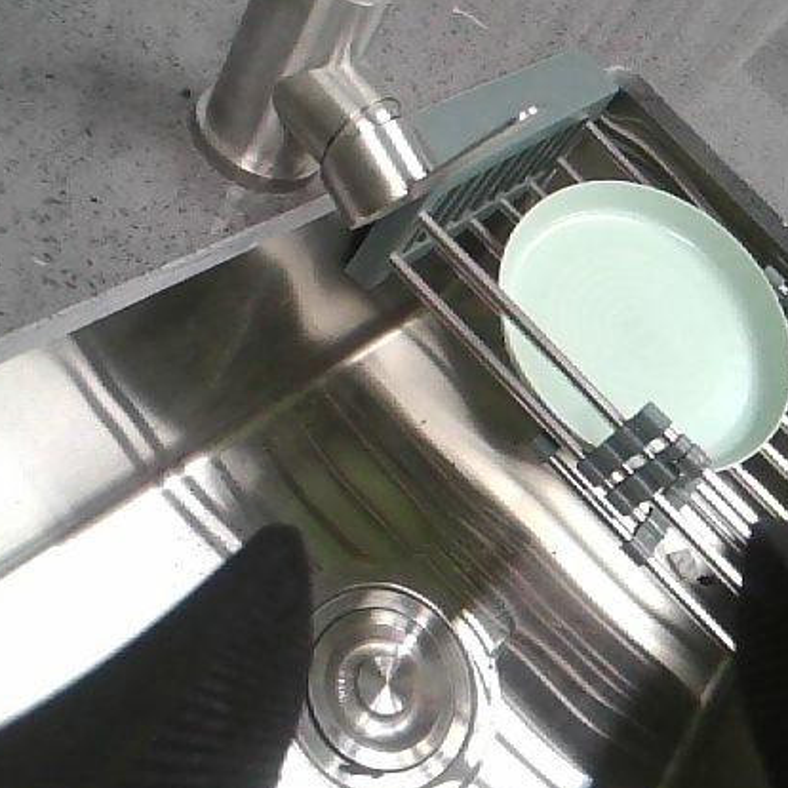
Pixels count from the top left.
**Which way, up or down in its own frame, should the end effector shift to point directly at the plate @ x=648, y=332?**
down

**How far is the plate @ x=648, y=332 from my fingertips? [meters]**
approximately 0.434 meters

